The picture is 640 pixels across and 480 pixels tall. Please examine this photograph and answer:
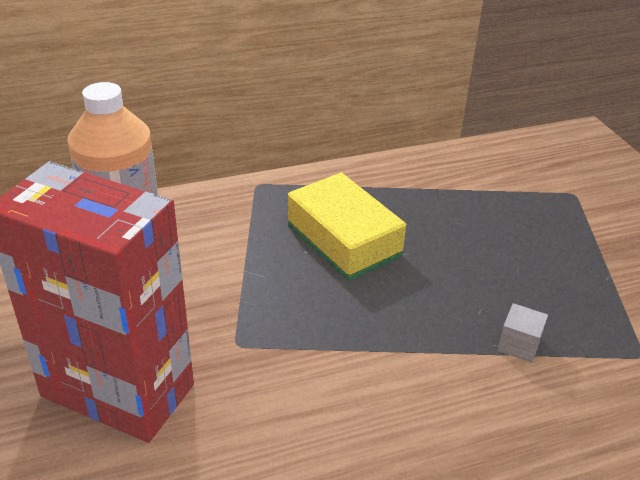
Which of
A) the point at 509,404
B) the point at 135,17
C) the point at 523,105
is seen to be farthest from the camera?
the point at 523,105

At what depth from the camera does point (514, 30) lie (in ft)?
9.75

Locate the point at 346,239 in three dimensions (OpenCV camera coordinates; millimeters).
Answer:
(22, 0, 641)

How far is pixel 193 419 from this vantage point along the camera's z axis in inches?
21.32

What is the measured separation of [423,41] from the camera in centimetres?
110.6

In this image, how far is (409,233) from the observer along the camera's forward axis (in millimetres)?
711

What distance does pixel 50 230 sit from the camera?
0.43 metres

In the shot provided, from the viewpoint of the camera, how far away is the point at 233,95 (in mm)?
1058

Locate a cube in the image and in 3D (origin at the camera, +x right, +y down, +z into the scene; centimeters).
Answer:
(522, 332), at (15.1, 6.9, 57.9)

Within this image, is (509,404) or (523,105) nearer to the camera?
(509,404)

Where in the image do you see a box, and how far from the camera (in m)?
[98,296], 0.449 m

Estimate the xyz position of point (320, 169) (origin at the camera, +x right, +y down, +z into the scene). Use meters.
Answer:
(0.001, -0.072, 0.789)

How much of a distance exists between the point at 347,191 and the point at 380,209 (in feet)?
0.12

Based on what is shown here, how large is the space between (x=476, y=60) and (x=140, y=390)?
248.0cm

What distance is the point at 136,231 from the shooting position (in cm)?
43.5

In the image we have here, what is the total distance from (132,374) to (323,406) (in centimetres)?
14.3

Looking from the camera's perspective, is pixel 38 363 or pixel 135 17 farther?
pixel 135 17

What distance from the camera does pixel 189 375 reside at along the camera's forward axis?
0.55 meters

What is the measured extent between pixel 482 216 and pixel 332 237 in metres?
0.17
